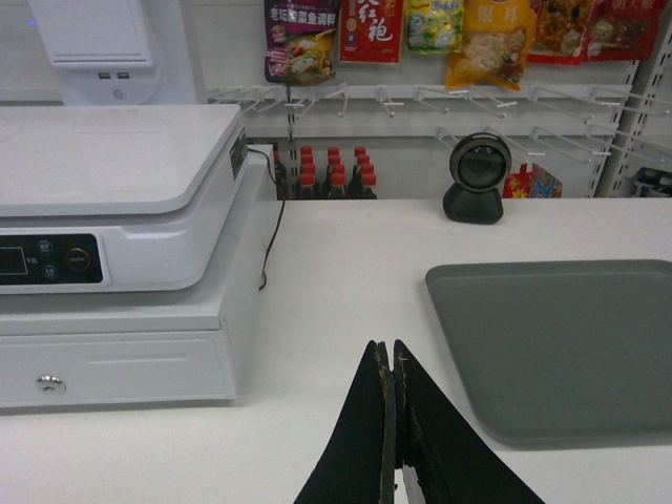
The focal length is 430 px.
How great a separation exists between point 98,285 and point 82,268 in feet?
0.05

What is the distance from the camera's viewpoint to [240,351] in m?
0.38

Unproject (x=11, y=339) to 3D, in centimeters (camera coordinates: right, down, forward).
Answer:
(-24.6, 5.6, 31.1)

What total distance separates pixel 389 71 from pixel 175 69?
0.62 metres

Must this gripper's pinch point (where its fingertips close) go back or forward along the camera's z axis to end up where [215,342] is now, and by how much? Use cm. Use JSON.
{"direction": "forward", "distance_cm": 22.3}

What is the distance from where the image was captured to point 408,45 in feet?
3.19

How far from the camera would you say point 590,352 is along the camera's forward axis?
428 mm

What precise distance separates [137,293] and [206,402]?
0.384 feet

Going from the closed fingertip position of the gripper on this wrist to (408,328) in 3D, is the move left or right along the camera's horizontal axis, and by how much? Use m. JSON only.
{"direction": "right", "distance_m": 0.061}

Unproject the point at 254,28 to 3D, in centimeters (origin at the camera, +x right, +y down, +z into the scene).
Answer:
(-20.8, -54.8, 97.3)

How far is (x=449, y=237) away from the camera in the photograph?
0.63 m

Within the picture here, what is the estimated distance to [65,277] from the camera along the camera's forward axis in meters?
0.29

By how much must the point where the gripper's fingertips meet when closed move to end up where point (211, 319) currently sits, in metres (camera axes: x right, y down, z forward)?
(-0.106, 0.018, 0.210)

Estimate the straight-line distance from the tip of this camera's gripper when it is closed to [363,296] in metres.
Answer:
0.41

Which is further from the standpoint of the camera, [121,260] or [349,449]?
[121,260]

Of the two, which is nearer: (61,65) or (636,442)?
(636,442)

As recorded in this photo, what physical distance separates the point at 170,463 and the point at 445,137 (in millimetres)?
1026

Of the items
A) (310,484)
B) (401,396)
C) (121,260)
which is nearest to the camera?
(310,484)

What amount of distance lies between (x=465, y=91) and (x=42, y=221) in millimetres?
997

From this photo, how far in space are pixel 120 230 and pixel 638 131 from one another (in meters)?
1.32

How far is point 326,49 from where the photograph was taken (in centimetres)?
94.7

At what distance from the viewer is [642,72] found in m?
1.08

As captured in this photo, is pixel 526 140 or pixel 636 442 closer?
pixel 636 442

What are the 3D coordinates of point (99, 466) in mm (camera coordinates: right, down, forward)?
(-187, 155, 321)

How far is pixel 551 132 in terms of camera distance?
112.5 cm

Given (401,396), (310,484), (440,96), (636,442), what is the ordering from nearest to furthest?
(310,484) → (401,396) → (636,442) → (440,96)

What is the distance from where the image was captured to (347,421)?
74mm
